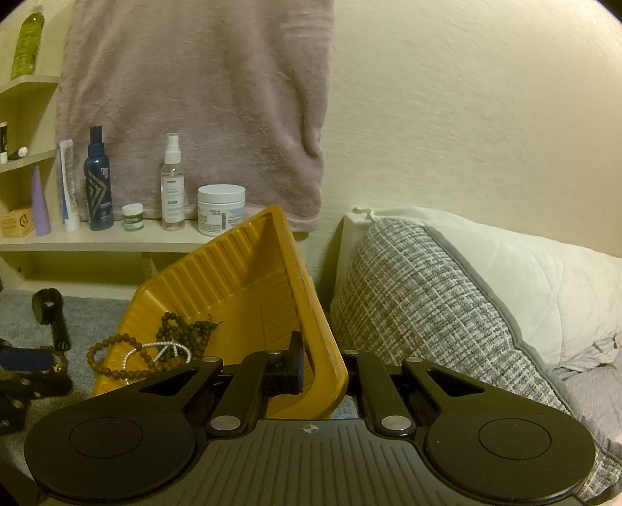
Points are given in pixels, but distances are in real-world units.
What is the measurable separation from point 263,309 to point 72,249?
291 millimetres

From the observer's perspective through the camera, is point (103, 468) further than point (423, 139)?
No

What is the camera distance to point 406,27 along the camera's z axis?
0.338 m

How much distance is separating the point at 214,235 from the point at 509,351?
34.4cm

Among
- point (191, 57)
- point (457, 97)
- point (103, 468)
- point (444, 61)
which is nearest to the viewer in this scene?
point (103, 468)

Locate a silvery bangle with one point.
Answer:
(163, 352)

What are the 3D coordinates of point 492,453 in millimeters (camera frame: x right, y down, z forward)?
(34, 34, 38)

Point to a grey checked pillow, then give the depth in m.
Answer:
(420,304), 0.245 m

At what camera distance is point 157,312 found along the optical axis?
31.7 centimetres

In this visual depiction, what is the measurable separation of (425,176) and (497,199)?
0.633 feet

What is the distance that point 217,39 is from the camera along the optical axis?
282 mm

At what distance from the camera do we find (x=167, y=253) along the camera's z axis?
34.3 cm

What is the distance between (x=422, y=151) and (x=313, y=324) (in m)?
0.438

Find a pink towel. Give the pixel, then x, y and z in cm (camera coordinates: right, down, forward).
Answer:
(202, 97), at (-14.5, -22.9, 32.0)

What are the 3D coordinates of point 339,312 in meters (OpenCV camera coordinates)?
(0.034, 0.051, 0.344)

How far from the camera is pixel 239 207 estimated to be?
35.2 cm

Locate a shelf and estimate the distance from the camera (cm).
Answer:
(117, 239), 32.1 cm

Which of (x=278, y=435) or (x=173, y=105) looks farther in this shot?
(x=173, y=105)

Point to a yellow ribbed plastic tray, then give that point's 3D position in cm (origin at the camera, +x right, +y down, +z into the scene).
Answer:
(241, 273), at (-8.1, 0.4, 33.2)

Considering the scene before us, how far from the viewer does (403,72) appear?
37.8 centimetres

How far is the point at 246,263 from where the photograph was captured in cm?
33.0

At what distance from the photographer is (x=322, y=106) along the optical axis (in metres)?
0.346
